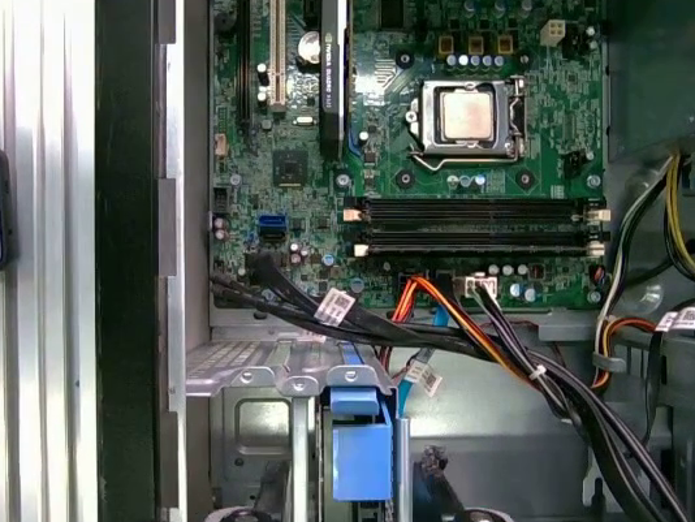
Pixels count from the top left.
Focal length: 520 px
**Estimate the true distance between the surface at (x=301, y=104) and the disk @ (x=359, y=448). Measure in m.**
0.216 m.

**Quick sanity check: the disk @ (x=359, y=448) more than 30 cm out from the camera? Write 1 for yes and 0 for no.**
0

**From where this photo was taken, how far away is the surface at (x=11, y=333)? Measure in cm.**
32.2 cm.

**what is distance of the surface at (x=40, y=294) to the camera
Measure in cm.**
32.3 cm.

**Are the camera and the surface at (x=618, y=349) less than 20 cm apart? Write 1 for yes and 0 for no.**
0

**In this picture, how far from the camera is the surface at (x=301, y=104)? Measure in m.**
0.318 m.

